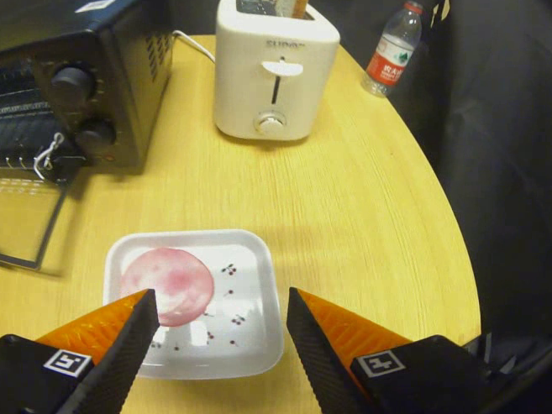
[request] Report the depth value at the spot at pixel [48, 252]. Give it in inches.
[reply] About 7.9 in from the camera.
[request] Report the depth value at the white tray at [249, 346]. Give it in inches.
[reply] About 7.7 in from the camera.
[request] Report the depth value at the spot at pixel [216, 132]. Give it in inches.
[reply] About 13.1 in from the camera.
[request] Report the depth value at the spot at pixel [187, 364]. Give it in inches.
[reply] About 6.9 in from the camera.
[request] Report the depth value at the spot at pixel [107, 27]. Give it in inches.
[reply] About 4.8 in from the camera.
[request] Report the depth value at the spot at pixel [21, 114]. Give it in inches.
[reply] About 9.6 in from the camera.
